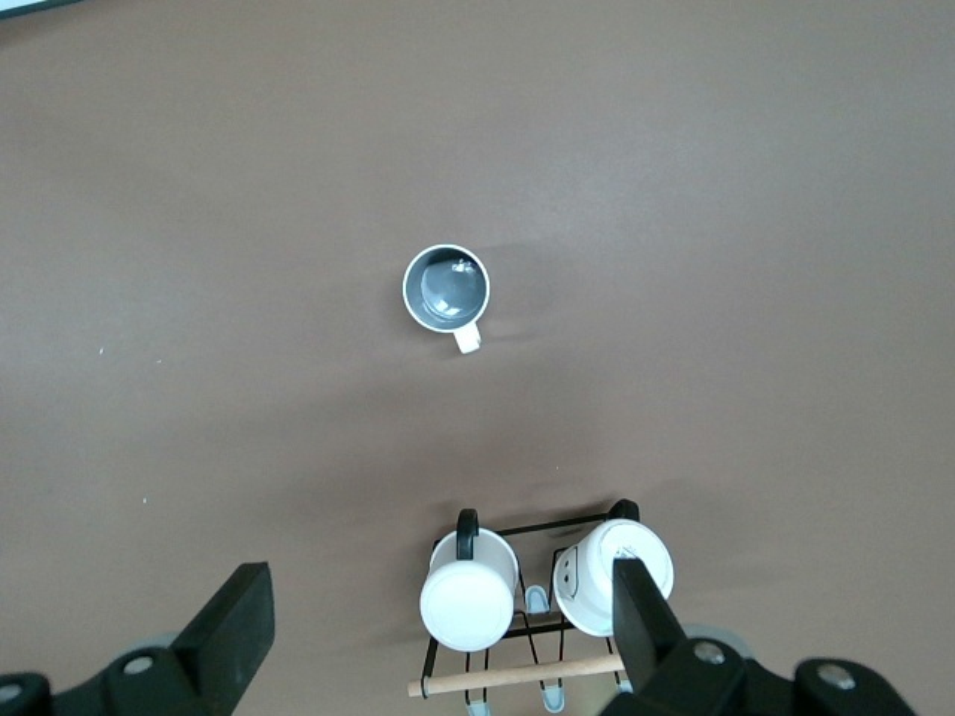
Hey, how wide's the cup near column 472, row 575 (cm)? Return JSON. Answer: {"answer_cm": 8.0}
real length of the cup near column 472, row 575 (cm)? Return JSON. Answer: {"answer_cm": 11.5}
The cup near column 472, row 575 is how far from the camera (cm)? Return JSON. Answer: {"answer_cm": 52.8}
